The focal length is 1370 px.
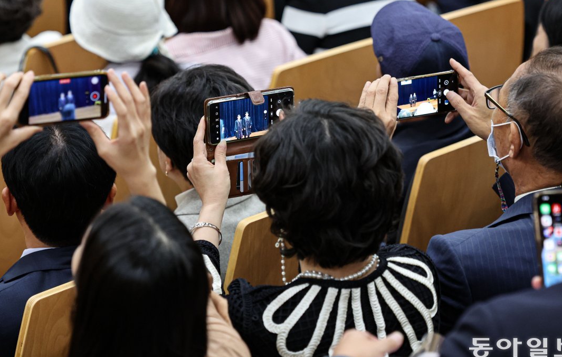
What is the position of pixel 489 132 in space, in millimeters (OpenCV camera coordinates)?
(528, -115, 3471)

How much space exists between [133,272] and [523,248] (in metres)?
1.23

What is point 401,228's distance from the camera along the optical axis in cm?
396

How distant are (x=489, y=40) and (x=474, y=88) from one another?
80.9 inches

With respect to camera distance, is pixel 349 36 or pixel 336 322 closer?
pixel 336 322

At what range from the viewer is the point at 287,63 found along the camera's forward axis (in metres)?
5.51

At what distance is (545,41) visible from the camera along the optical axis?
4635 mm

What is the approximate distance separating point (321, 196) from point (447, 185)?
4.70 feet

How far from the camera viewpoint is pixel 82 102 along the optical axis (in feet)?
9.01

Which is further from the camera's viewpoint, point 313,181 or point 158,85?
point 158,85

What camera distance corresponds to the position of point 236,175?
10.3 feet

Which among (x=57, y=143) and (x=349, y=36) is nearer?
(x=57, y=143)

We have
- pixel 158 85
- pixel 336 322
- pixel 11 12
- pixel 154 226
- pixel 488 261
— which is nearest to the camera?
pixel 154 226

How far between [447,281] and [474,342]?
102cm

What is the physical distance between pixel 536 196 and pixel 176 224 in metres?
0.63

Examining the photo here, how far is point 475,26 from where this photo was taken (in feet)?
17.8

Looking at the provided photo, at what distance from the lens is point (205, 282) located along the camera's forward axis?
209 centimetres

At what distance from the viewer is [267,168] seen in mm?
2459

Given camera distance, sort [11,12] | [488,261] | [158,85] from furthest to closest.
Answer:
[11,12]
[158,85]
[488,261]

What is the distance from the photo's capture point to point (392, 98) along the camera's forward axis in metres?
3.27

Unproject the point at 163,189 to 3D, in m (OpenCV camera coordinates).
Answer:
(-0.40, 0.04, 4.70)

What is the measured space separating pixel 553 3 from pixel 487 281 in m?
1.87

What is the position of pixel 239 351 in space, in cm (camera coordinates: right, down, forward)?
(-7, 29, 228)
